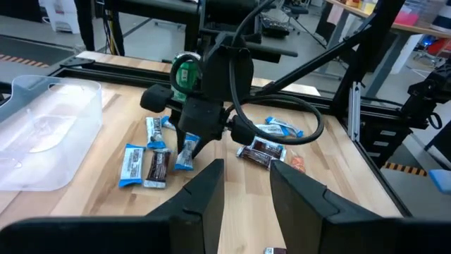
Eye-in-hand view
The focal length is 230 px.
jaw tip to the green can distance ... 0.399 m
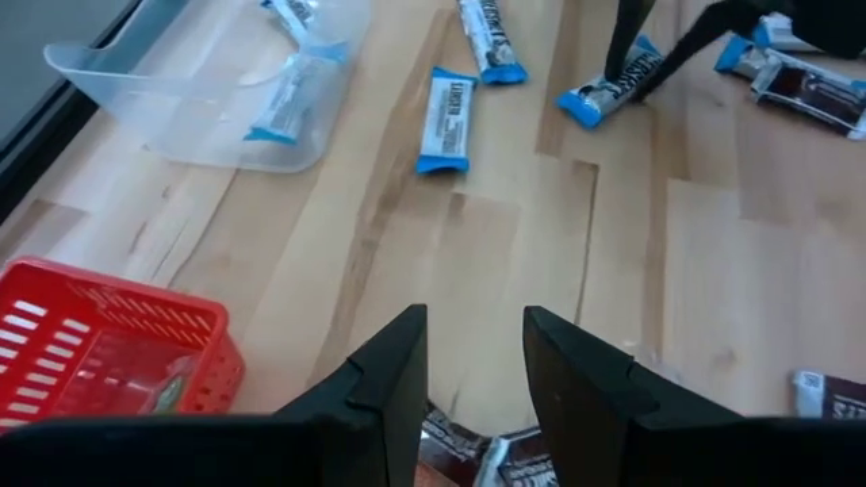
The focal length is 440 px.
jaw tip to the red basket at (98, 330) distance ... 0.231 m
